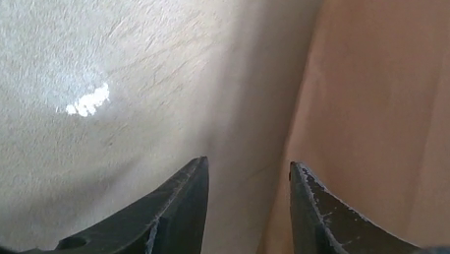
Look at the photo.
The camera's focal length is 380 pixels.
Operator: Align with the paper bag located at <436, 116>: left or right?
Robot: Right
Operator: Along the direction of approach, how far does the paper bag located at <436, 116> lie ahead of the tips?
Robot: About 2.0 centimeters
